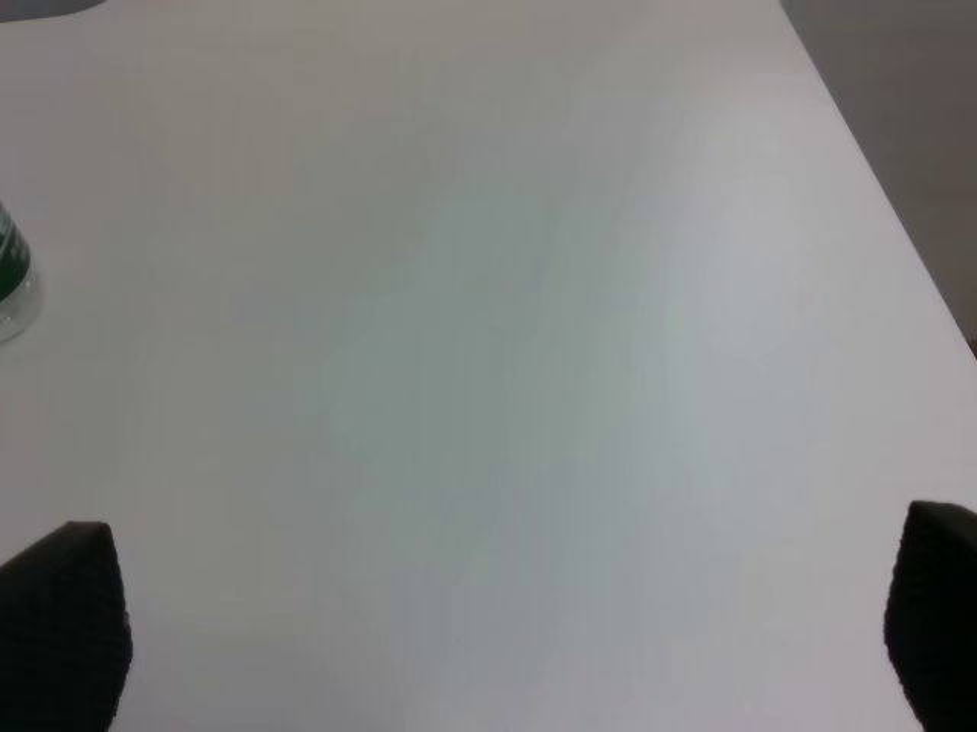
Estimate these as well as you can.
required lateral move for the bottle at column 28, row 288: left
